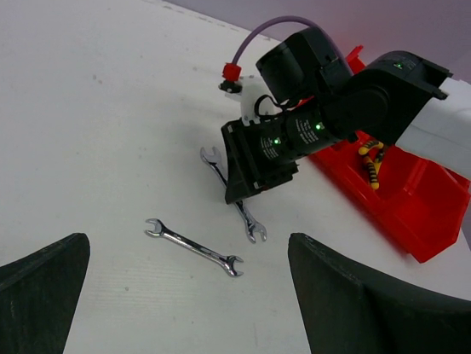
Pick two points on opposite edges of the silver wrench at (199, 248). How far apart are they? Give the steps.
Real size: about 11.9 cm
Edges: (154, 226), (233, 265)
Size in the image = sqrt((233 - 154)^2 + (265 - 226)^2) = 88 px
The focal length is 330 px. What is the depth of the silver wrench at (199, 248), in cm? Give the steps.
Depth = focal length * real size / size in the image = 330 * 11.9 / 88 = 44.6 cm
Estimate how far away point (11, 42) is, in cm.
45.8
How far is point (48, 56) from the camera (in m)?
0.473
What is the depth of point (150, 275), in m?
0.404
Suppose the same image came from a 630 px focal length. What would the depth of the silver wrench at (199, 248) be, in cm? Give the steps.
Depth = focal length * real size / size in the image = 630 * 11.9 / 88 = 85.2 cm
